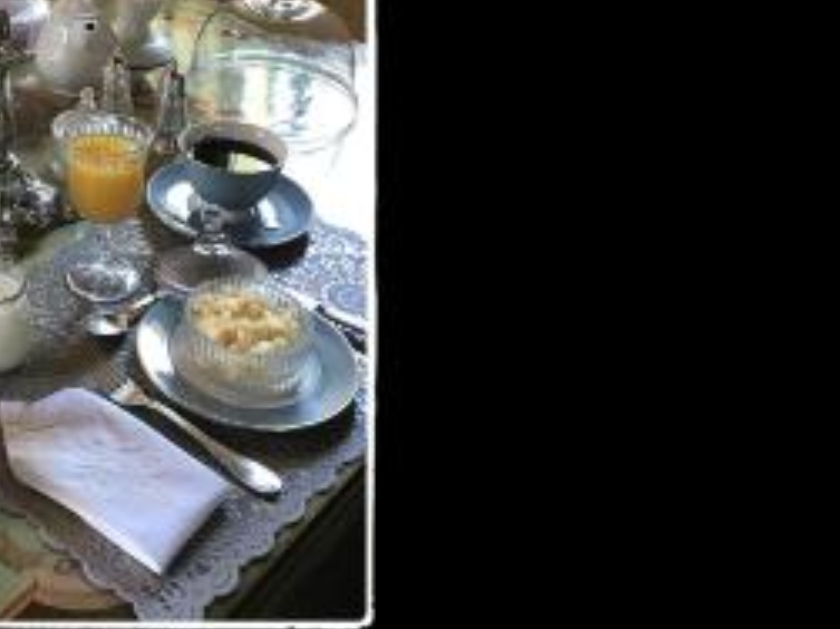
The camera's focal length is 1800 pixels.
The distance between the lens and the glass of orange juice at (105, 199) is 177 cm.
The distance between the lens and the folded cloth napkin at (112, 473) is 147 cm.
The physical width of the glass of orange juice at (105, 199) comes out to 7 cm.
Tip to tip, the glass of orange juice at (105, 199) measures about 18 cm.
